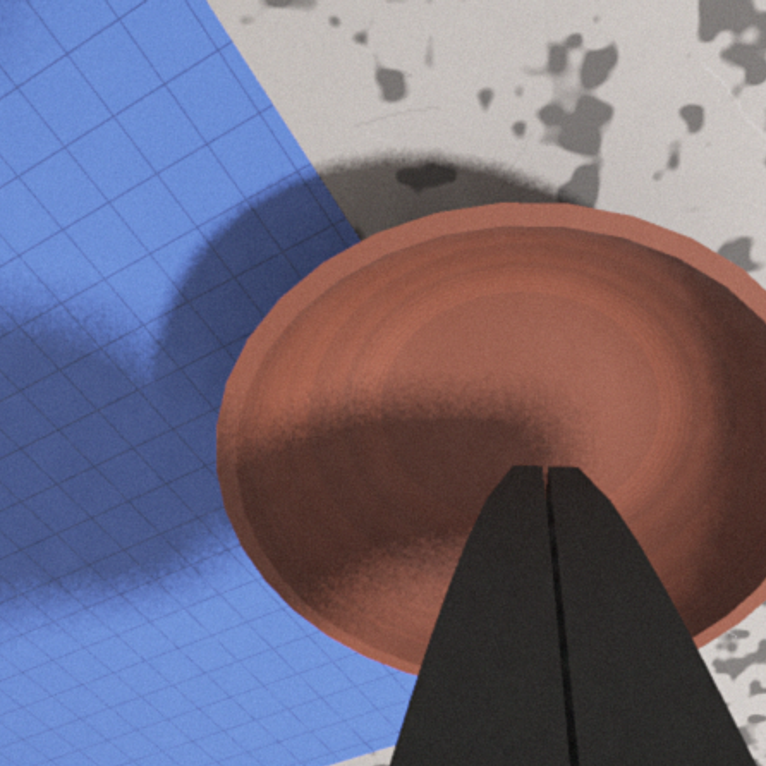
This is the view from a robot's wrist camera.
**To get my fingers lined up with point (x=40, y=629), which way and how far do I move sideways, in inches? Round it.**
left by 4 in

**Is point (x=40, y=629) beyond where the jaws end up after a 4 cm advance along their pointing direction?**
no

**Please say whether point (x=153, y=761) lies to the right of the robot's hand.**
no

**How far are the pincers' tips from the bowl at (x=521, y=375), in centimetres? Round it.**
around 2 cm

